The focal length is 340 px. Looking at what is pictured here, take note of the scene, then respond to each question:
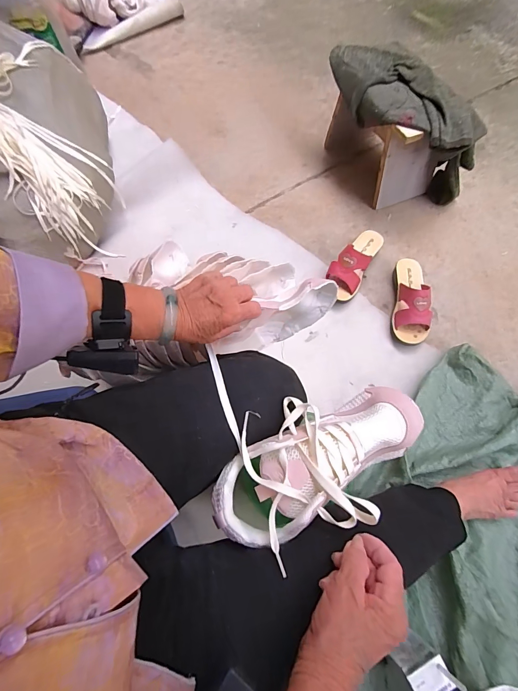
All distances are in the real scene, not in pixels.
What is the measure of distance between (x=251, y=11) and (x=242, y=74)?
1.378 ft

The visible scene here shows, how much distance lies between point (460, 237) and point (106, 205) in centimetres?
92.4

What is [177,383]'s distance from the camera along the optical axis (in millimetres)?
375

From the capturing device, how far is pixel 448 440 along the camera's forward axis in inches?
27.20

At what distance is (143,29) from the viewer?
1.335 m

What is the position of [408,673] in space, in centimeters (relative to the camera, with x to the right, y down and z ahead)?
(20.4, 44.8, 46.4)

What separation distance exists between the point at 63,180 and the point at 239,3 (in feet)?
4.213

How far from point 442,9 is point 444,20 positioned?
3.14 inches

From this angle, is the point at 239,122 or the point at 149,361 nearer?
the point at 149,361

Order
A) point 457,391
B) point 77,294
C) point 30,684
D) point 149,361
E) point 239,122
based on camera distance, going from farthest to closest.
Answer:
1. point 239,122
2. point 457,391
3. point 149,361
4. point 77,294
5. point 30,684

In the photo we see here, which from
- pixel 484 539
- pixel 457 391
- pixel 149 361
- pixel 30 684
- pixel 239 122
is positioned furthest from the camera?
pixel 239 122

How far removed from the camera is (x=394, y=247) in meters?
0.895

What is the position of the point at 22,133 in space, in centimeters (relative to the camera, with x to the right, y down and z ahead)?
(-52.6, -47.4, 75.7)

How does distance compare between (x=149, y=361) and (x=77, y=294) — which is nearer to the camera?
(x=77, y=294)

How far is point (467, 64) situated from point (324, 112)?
0.575 meters

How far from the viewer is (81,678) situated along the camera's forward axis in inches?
7.15

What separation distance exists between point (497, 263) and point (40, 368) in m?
1.057

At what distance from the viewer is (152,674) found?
249 mm

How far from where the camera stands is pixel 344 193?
0.983 m

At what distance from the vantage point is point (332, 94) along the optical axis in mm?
1169

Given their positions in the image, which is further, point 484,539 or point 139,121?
point 139,121

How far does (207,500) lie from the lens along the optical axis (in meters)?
0.629

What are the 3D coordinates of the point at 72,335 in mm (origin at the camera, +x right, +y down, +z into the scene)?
(-172, -9, 313)
